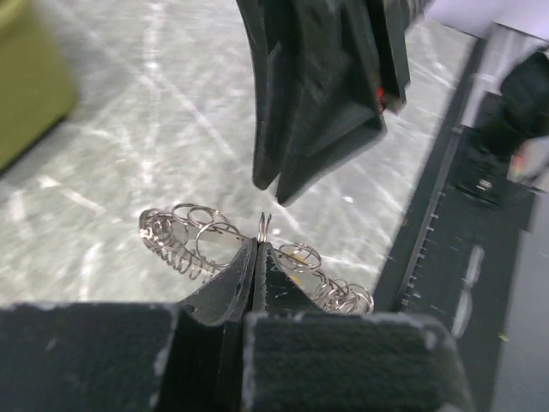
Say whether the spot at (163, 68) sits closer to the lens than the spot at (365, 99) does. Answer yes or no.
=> no
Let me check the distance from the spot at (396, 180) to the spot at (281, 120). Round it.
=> 31 cm
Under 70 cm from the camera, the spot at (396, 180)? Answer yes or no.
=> yes
